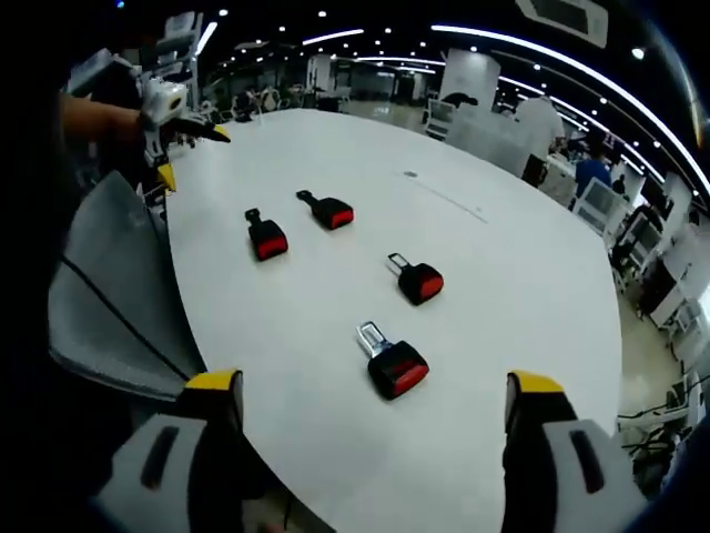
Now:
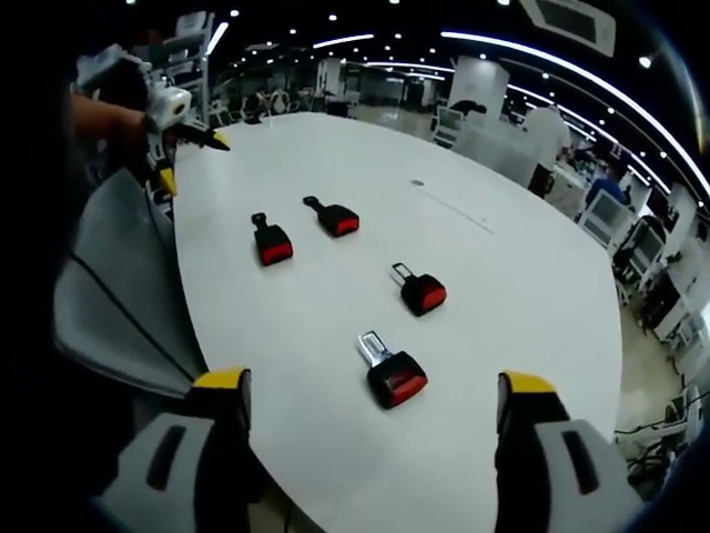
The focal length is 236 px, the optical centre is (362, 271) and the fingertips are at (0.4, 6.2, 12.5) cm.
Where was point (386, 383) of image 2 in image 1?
[386, 373]
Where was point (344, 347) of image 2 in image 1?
[343, 339]
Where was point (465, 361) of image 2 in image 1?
[464, 349]
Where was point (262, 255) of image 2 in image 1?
[257, 251]
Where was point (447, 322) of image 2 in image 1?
[445, 311]
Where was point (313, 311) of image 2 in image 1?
[310, 304]
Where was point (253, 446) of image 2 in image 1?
[253, 444]
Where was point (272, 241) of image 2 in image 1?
[266, 236]
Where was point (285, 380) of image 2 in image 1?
[285, 374]
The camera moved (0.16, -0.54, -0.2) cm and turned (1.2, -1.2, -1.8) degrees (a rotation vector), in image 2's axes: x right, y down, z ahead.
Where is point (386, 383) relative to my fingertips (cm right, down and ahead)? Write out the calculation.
Same point in image 1: (386, 373)
Lens distortion: small
Without the rotation = (386, 373) rotated by (-1.2, 1.2, 1.8) degrees = (388, 380)
Disparity in y = 380 - 383 = -3 px, too small to triangulate
Estimated depth: about 20.9 cm
Right of the camera: about 2.3 cm
Down from the camera: about 10.8 cm
Offset = (right, down, depth) - fingertips = (2.3, 10.8, 20.9) - (0.4, 6.2, 12.5) = (1.9, 4.6, 8.4) cm
Between the fingers? no
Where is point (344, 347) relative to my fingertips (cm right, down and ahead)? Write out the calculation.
Same point in image 1: (343, 339)
Lens distortion: small
Without the rotation = (343, 339) rotated by (-1.2, 1.2, 1.8) degrees = (346, 344)
Disparity in y = 344 - 347 = -3 px, too small to triangulate
Estimated depth: about 25.9 cm
Right of the camera: about -2.1 cm
Down from the camera: about 8.6 cm
Offset = (right, down, depth) - fingertips = (-2.1, 8.6, 25.9) - (0.4, 6.2, 12.5) = (-2.5, 2.4, 13.4) cm
Between the fingers? no
